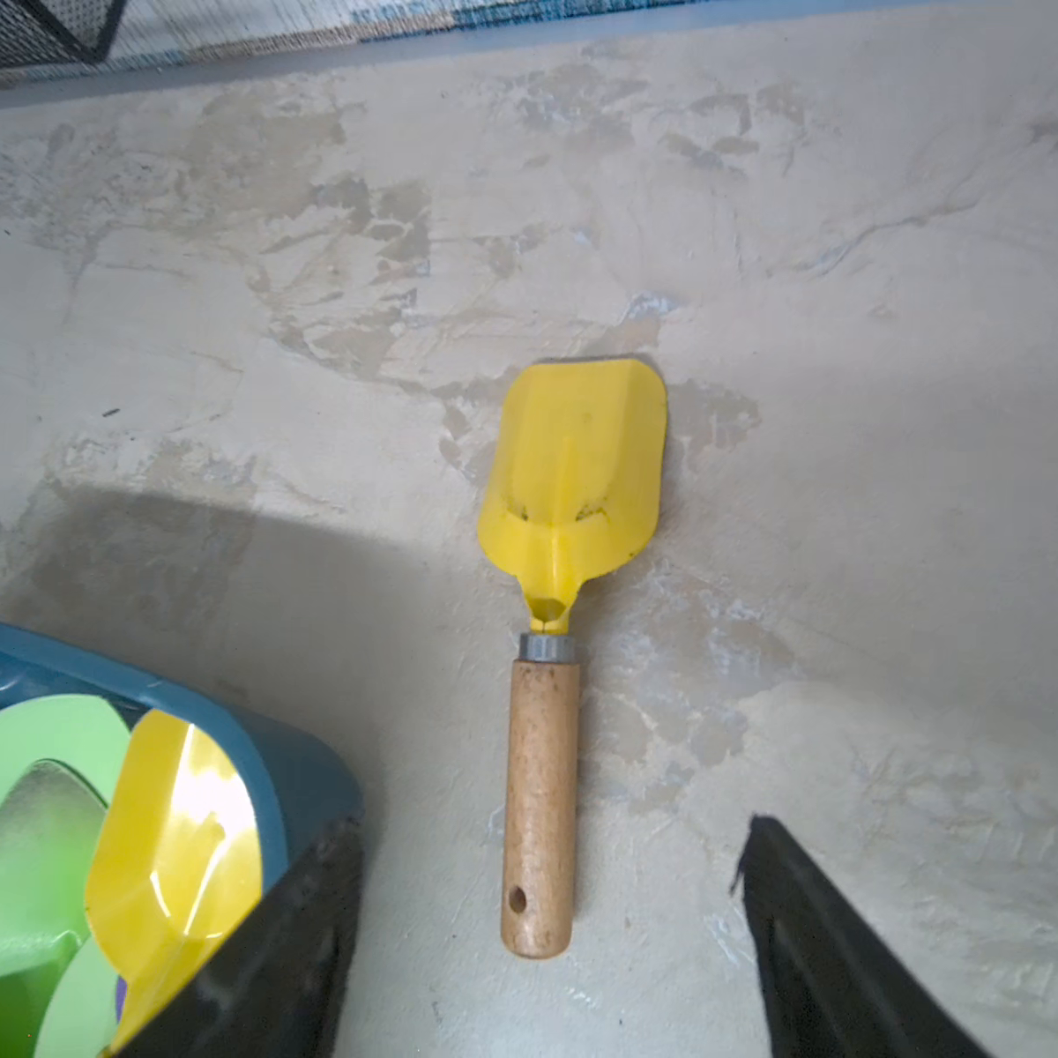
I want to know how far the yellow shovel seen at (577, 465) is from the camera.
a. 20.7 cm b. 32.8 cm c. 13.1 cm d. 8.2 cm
a.
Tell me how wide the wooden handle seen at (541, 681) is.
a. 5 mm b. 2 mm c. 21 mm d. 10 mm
c.
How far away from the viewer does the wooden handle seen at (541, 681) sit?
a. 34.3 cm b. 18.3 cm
b.
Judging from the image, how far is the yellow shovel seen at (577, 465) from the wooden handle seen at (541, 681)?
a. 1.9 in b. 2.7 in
b.
